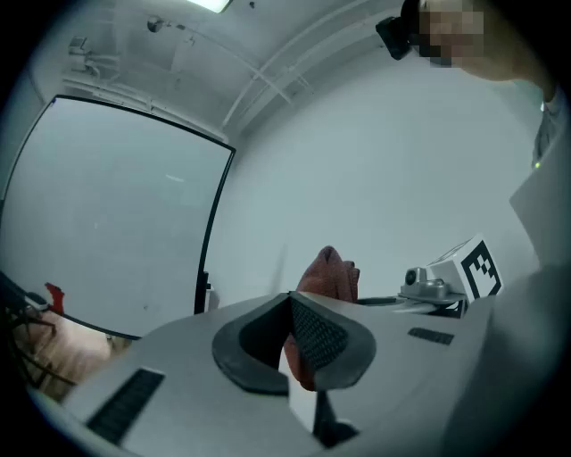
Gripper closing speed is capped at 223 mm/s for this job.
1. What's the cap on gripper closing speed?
223 mm/s
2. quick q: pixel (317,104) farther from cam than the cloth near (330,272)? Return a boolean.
true
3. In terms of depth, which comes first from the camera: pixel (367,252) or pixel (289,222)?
pixel (367,252)
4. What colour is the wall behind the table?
The wall is white, with a slight blue-green tint in this image.
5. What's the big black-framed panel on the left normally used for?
It looks like a whiteboard, which is normally used for writing and drawing with dry-erase markers.
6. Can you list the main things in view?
There's a pair of dark gripper jaws, a reddish-brown cloth, a black-framed board, a white block with a black-and-white marker, a ceiling light and part of a person.
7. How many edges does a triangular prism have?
A triangular prism has nine edges.
